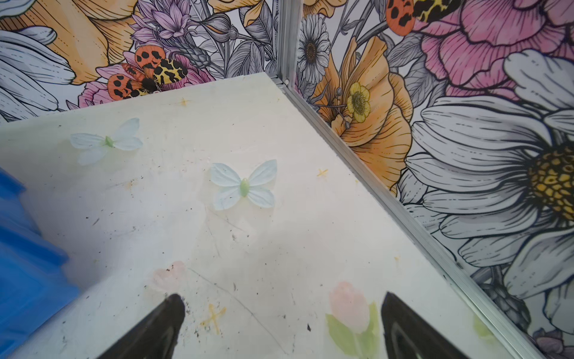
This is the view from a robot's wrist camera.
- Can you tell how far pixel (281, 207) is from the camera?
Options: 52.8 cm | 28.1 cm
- 28.1 cm
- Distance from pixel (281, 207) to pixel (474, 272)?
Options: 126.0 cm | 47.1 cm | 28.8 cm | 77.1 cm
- 28.8 cm
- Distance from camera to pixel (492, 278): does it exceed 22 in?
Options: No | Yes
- No
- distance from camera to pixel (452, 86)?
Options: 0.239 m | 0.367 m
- 0.239 m
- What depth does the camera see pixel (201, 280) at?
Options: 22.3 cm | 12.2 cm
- 22.3 cm
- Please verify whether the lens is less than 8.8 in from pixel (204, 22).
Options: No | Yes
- No
